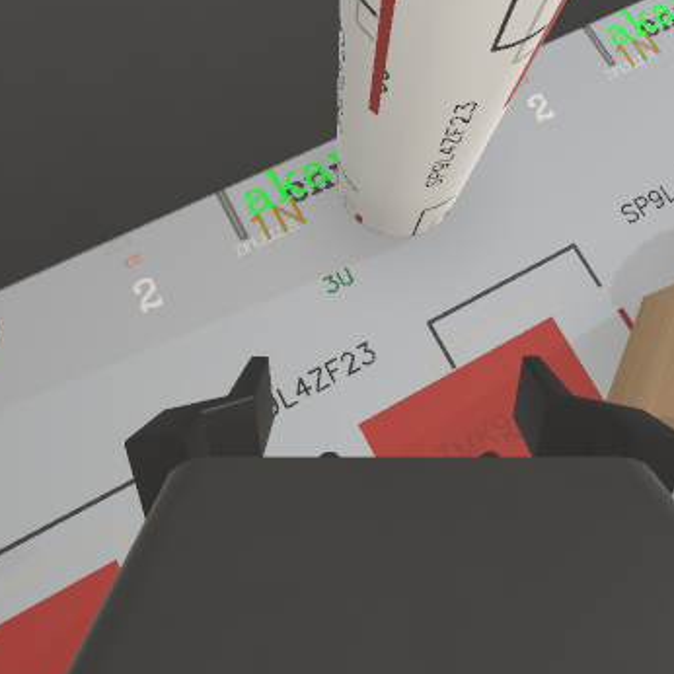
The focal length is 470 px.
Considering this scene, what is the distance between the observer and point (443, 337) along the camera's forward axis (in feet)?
0.639

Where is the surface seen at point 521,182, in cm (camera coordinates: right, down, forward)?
(8.4, -7.1, 20.8)

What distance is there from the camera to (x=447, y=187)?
0.162 metres

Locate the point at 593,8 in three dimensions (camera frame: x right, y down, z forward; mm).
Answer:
(400, -510, 701)

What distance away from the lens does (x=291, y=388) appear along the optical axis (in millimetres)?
190

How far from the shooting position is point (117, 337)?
194 millimetres

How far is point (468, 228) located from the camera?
8.02 inches

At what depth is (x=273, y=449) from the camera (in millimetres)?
186

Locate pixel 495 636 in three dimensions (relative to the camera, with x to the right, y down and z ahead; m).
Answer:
(0.022, 0.040, 0.062)

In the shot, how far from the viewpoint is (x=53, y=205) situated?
548mm

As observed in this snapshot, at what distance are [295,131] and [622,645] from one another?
0.660 meters

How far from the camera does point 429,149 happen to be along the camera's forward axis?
13.4 cm

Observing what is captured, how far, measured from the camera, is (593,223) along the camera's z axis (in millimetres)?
205
